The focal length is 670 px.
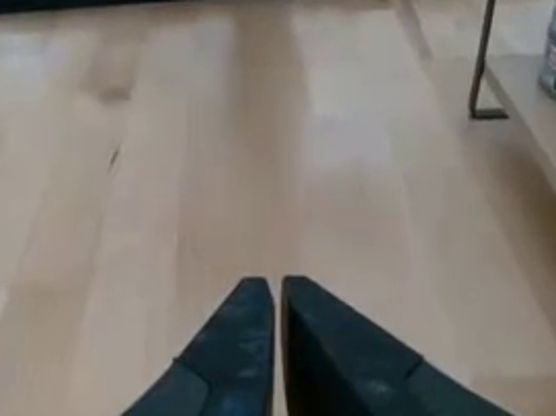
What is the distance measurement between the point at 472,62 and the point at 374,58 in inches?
3.14

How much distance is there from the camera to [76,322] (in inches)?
14.09

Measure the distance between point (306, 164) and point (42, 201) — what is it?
0.596 ft

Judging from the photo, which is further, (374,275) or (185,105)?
(185,105)

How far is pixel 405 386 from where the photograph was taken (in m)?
0.071

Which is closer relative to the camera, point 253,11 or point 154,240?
point 154,240

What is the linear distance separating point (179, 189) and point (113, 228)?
55 millimetres

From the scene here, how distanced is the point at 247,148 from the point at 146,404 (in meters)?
0.422

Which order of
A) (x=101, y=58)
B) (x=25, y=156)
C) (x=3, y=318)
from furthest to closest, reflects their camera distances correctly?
(x=101, y=58), (x=25, y=156), (x=3, y=318)

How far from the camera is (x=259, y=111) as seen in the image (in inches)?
20.52

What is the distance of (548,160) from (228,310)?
33.1 cm

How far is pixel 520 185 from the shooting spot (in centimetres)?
44.0

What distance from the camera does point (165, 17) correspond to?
67.6cm

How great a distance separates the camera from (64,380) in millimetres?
328

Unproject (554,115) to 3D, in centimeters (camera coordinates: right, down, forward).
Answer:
(16.3, -5.5, 41.6)

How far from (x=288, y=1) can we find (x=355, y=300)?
0.421m

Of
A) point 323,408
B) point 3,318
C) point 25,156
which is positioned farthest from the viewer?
point 25,156

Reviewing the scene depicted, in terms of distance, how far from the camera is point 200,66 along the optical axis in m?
0.586

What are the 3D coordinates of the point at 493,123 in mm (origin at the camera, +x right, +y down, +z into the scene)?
(152, -60, 497)

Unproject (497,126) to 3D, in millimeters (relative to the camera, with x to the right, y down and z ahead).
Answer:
(154, -58, 494)

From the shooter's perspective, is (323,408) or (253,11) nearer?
(323,408)

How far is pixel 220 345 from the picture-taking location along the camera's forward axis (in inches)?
3.14

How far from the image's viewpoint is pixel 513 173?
1.483 ft
